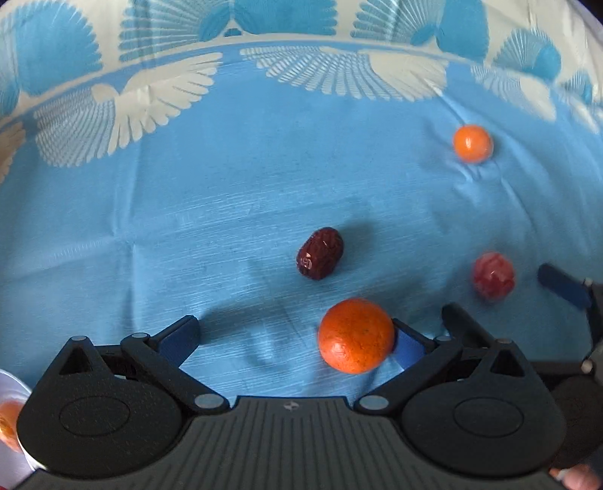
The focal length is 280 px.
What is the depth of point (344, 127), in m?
0.207
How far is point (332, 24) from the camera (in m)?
0.263
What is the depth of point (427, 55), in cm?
28.9
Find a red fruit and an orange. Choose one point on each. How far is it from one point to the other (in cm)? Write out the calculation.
Red fruit: pixel (493, 269), depth ≈ 13.6 cm
Orange: pixel (357, 334), depth ≈ 11.3 cm
Offset in the image plane ≈ 9.5 cm
Depth offset = 13.6 − 11.3 = 2.3 cm
Total distance = √(offset in the image plane² + depth offset²) = √(9.5² + 2.3²) = 9.8 cm
